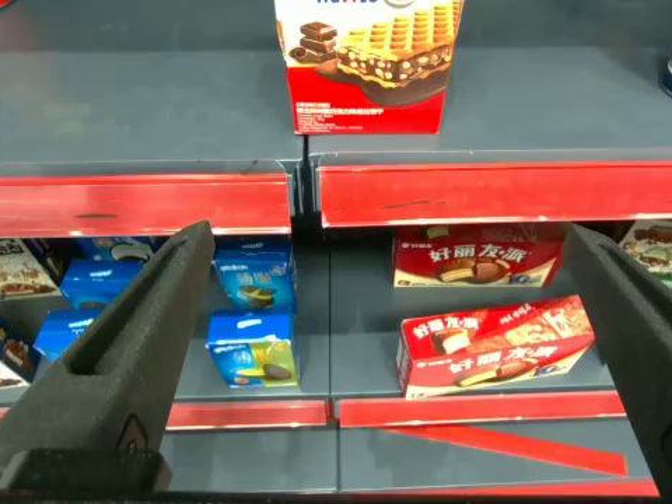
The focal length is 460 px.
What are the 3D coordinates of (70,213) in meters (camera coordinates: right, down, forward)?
(-0.169, -0.025, 0.302)

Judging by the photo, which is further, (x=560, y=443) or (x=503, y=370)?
(x=560, y=443)

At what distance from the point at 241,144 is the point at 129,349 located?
22.0 cm

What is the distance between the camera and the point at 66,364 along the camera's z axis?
0.258ft

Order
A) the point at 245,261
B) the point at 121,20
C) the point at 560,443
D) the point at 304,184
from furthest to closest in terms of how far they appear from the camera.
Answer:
1. the point at 560,443
2. the point at 245,261
3. the point at 121,20
4. the point at 304,184

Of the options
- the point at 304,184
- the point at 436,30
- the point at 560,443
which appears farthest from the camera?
the point at 560,443

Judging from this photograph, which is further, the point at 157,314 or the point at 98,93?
the point at 98,93

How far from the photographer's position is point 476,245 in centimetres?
57.3

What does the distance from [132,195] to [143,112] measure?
0.065 meters

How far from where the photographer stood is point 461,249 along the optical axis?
1.909ft

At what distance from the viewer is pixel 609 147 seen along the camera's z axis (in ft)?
0.845

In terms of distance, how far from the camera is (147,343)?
86 mm

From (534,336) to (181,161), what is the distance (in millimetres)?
388

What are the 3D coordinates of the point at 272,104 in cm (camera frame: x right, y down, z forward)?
(-4.2, -9.9, 31.1)

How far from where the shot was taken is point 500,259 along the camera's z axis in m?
0.593

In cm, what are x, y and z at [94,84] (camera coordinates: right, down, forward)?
(-17.7, -12.3, 34.5)

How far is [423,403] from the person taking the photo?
0.549 m

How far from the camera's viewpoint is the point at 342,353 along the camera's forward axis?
59.1cm

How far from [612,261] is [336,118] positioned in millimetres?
193

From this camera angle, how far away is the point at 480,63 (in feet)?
1.044

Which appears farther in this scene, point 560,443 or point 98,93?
point 560,443

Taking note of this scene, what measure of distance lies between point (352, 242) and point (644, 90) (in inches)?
17.84

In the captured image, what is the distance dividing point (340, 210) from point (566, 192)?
0.137 meters
